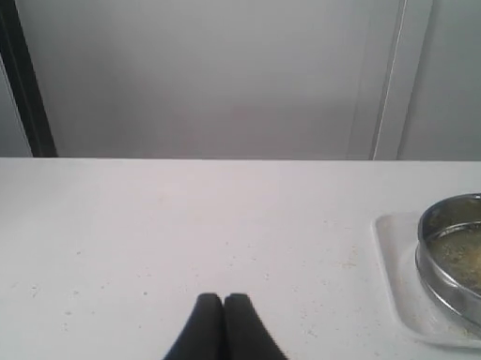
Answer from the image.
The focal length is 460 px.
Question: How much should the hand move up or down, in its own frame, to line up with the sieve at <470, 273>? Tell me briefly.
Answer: Move 0.163 meters down.

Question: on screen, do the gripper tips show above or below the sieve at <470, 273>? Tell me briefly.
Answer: In the image, the gripper tips are below the sieve at <470, 273>.

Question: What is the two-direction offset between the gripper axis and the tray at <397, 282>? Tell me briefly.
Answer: It's 0.192 meters to the right and 0.180 meters down.

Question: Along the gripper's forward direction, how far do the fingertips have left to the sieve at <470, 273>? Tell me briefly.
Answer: About 0.322 meters.

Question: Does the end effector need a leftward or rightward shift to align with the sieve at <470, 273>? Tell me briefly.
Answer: Right!

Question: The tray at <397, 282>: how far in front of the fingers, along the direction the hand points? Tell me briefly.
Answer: Approximately 0.333 meters.

